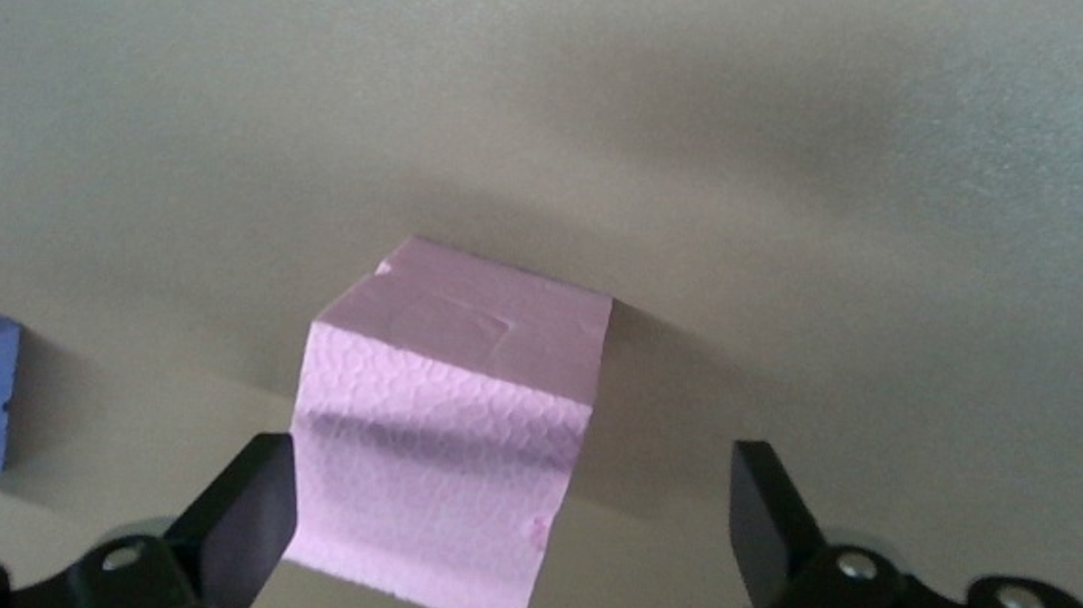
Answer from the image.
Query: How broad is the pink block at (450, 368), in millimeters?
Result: Something like 57 millimeters.
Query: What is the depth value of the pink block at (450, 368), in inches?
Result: It's roughly 5.8 inches from the lens.
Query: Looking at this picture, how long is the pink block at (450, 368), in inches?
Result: close to 3.2 inches
